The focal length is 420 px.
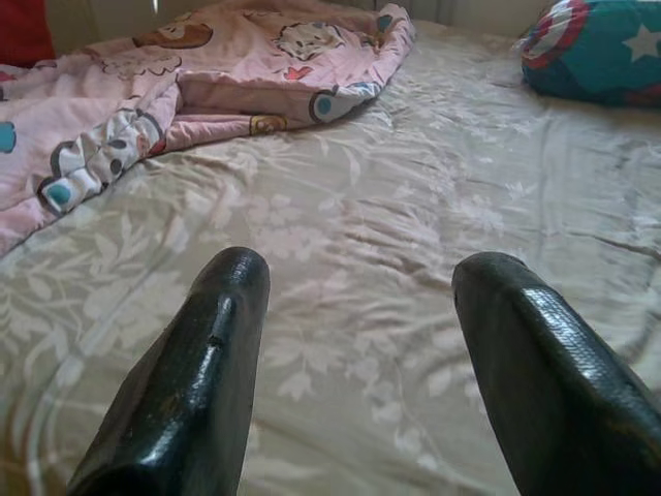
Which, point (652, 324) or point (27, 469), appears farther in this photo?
point (652, 324)

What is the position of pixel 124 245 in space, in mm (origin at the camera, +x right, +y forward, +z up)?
(-246, 498, 4)

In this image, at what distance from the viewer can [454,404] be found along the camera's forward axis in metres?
0.381

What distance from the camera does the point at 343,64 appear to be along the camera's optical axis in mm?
923

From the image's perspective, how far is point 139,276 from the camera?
0.466m

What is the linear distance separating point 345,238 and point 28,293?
35.9cm

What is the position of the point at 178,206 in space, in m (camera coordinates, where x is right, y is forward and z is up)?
(-0.203, 0.559, 0.057)

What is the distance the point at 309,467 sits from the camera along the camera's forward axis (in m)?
0.333

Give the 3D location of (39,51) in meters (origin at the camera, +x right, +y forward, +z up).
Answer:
(-0.595, 0.852, 0.408)

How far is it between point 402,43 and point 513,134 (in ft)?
1.263

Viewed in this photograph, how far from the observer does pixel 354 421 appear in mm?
364

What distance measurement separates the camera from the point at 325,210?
1.922 ft

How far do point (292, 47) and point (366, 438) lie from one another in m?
0.920

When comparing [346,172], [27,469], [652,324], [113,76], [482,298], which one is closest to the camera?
[482,298]

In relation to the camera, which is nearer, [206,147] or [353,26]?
[206,147]

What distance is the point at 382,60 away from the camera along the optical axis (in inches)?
36.28

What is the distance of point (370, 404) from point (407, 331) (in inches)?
3.74

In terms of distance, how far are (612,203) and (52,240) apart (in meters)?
0.800

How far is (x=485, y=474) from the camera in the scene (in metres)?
0.337

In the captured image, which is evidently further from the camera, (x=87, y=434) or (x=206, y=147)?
(x=206, y=147)

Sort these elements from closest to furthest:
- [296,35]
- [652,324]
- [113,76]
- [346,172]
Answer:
[652,324], [346,172], [113,76], [296,35]

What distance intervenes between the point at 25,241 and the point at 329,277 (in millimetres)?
363

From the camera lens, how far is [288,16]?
3.746ft
